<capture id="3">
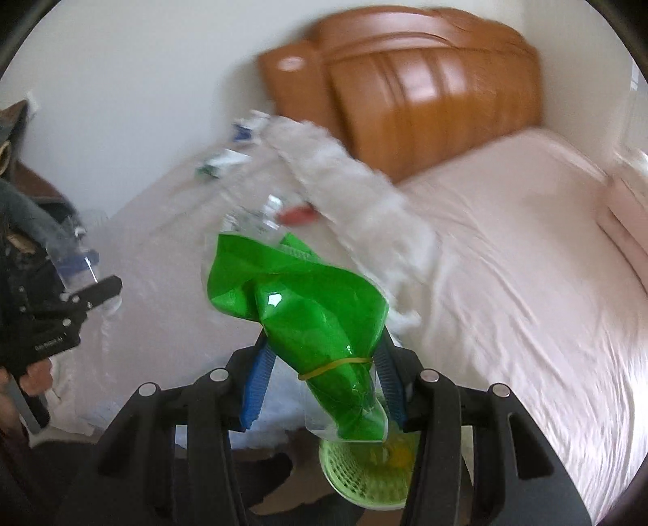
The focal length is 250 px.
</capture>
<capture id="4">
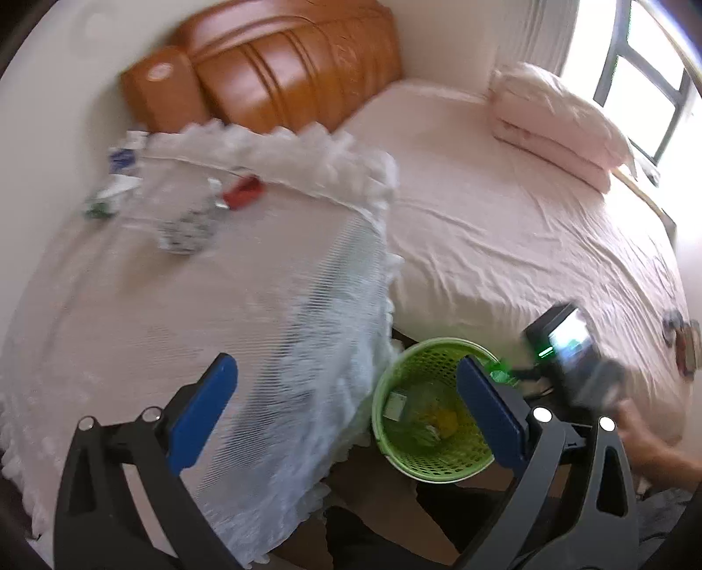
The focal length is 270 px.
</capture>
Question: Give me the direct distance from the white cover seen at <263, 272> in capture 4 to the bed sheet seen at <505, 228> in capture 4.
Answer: 0.663m

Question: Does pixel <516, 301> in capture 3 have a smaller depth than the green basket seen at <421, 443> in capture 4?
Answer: yes

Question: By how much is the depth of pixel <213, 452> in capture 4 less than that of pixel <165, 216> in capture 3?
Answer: 0.280m

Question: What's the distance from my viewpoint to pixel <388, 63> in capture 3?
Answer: 0.489m

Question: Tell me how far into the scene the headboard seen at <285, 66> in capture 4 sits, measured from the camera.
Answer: 0.547m

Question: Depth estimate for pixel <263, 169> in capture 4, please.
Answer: 0.273m

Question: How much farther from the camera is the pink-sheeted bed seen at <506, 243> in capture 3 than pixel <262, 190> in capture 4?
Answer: 0.297m

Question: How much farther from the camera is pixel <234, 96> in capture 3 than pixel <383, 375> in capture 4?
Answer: 0.076m

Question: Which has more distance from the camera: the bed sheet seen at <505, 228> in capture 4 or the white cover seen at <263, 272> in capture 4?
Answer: the bed sheet

